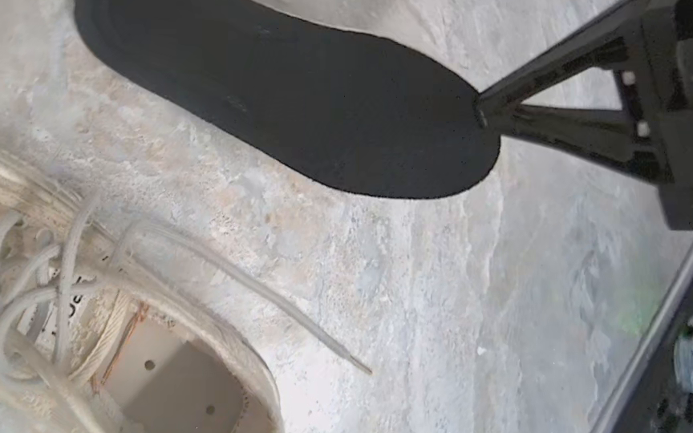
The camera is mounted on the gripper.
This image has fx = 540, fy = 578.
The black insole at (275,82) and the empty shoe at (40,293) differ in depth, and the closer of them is the empty shoe.
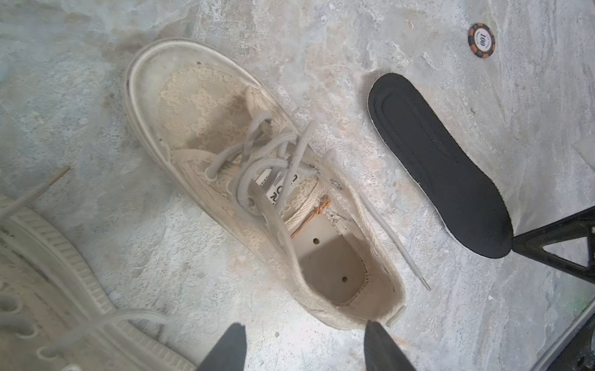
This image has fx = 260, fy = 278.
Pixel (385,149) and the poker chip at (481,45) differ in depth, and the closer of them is pixel (385,149).
